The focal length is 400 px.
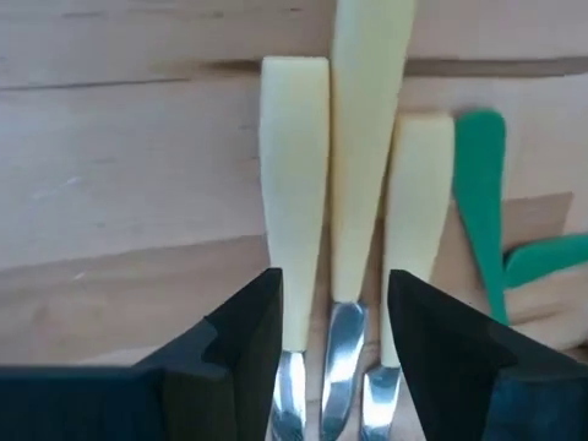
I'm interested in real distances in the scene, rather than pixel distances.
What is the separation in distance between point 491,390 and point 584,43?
0.117 metres

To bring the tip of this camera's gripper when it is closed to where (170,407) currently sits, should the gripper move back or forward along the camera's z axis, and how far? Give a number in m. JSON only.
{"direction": "back", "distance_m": 0.074}

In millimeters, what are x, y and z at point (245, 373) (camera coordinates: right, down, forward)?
(-8, 24, 63)

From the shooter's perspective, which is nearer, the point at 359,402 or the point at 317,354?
the point at 317,354

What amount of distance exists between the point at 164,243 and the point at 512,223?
129mm

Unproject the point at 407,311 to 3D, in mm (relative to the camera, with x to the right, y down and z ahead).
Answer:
(26, 21, 91)

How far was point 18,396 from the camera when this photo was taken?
0.035 m

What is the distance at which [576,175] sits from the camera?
145 mm

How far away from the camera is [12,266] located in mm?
130

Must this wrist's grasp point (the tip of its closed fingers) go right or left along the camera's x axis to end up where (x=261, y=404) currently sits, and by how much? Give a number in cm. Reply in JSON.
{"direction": "left", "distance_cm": 1.9}

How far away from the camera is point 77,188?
4.71 inches

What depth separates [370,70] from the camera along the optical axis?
0.363ft

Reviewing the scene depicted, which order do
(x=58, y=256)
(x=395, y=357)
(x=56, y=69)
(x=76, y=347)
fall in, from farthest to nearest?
(x=395, y=357) → (x=76, y=347) → (x=58, y=256) → (x=56, y=69)

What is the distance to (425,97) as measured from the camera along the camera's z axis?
0.399 feet

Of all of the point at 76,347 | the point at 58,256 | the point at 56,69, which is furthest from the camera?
the point at 76,347

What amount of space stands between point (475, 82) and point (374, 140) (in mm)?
37

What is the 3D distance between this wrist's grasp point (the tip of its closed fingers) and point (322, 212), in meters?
0.031

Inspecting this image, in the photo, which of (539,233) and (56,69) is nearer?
(56,69)

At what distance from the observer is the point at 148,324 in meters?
0.150

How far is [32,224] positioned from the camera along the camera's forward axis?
12.3cm

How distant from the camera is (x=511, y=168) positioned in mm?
139

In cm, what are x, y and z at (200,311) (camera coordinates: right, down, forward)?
(-3.5, 3.4, 15.1)

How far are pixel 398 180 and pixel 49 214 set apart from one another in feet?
0.361

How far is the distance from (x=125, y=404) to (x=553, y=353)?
0.064 m

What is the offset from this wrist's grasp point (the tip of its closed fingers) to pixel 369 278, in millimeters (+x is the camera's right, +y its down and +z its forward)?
(17, 5, 46)

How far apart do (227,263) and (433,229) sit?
7.3 centimetres

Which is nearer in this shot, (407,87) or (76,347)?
(407,87)
